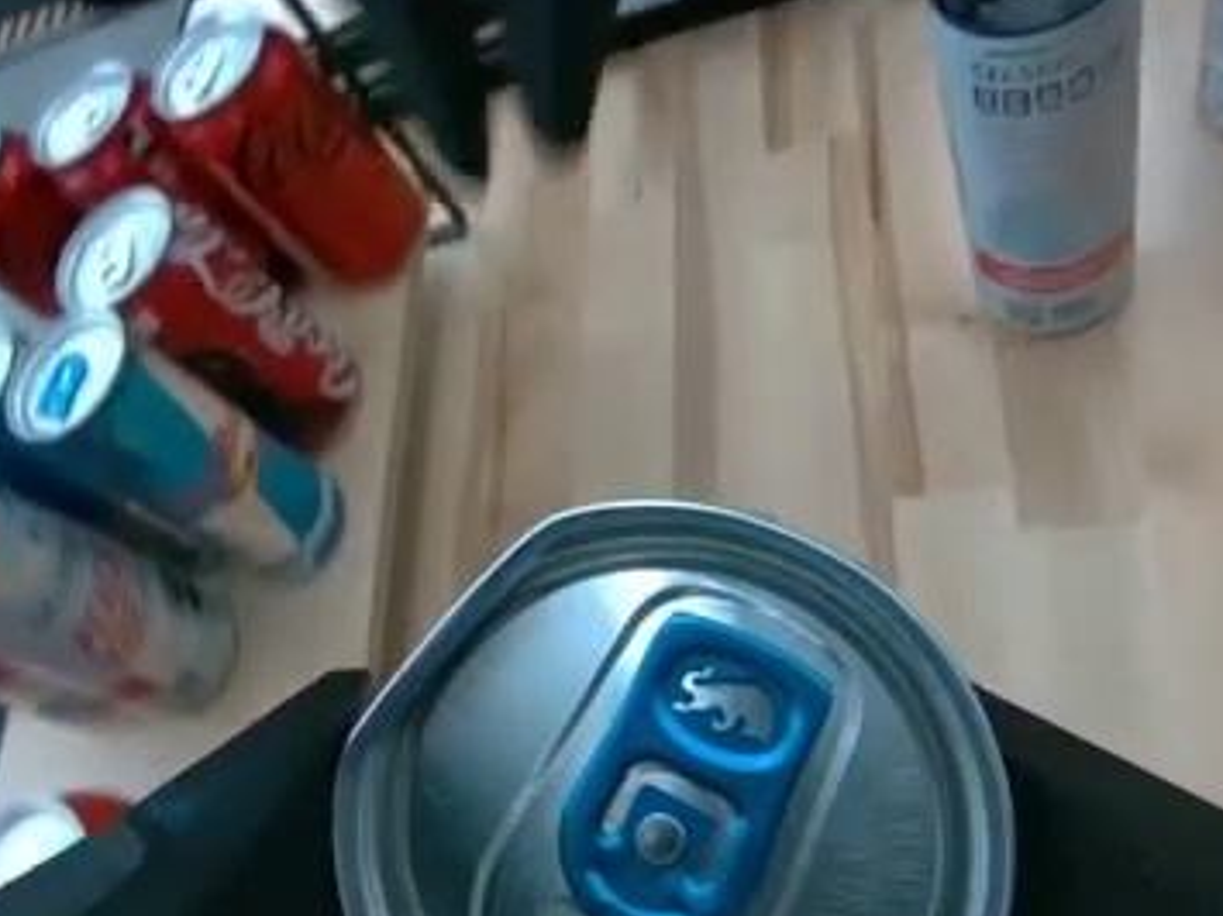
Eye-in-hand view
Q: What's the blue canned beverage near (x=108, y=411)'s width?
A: 5 centimeters
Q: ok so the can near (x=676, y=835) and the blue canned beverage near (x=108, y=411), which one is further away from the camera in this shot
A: the blue canned beverage
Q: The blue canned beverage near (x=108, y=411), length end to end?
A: 14 centimeters
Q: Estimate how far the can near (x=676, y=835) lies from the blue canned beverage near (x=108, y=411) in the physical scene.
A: 33 centimeters
